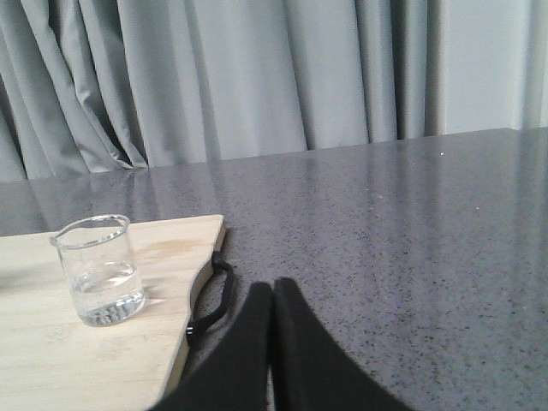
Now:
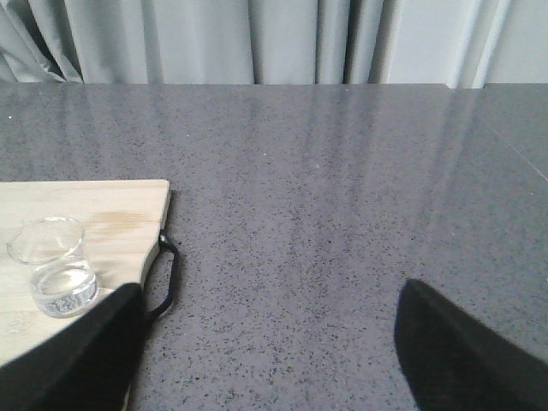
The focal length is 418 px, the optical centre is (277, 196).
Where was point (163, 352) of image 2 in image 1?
hidden
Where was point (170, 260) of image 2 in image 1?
[224, 279]
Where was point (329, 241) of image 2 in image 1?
[405, 253]
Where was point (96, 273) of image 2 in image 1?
[144, 287]
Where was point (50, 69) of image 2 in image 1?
[119, 158]
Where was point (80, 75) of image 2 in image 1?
[145, 161]
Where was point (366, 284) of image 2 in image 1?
[459, 286]
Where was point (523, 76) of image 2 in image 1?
out of view
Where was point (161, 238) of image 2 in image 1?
[214, 260]
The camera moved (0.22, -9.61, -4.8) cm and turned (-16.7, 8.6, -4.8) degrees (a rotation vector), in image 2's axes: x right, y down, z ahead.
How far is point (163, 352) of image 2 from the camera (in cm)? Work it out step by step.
In image 1: hidden, so can't triangulate
Depth: about 31.1 cm
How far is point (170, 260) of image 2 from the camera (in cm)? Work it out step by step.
In image 1: (224, 279)
Lens distortion: small
Corrected for the turn = (224, 279) rotated by (16.7, -8.6, 4.8) degrees = (158, 149)
Parallax in y = 149 - 260 = -111 px
Pixels from centre = 149 - 196 = -47 px
Depth = (focal length * move down - pixels from centre * move ahead) / parallax = (418 * (-9.61) - (-47) * (-4.8)) / (-111) = (-4016.98 - 225.6) / (-111) = -4242.58 / (-111) = 38.2 cm
